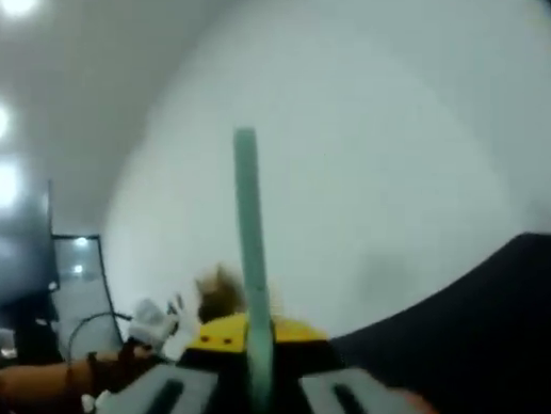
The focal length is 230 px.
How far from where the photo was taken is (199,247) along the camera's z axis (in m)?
0.924

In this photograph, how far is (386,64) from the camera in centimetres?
51.4

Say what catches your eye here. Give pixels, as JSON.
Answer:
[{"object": "green stick", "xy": [249, 260]}]

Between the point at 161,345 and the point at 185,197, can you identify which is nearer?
the point at 161,345

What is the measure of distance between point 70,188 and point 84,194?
0.612ft

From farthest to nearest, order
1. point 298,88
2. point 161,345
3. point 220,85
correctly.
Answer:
point 220,85 > point 298,88 > point 161,345

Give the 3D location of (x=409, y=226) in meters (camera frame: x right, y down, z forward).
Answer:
(0.337, 0.049, 0.487)

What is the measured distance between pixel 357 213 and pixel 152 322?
0.526 metres

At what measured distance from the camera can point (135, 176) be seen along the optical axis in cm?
141.7

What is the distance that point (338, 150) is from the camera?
606mm

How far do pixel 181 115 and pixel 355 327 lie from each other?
1.255 metres

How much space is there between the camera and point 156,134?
4.129ft

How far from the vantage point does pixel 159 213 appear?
45.38 inches

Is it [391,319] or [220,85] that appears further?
[220,85]

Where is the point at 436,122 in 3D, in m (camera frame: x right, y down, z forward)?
(0.425, -0.219, 0.443)

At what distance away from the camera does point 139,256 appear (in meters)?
1.322

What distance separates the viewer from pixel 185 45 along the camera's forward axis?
1080 millimetres

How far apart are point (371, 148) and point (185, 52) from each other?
1327mm
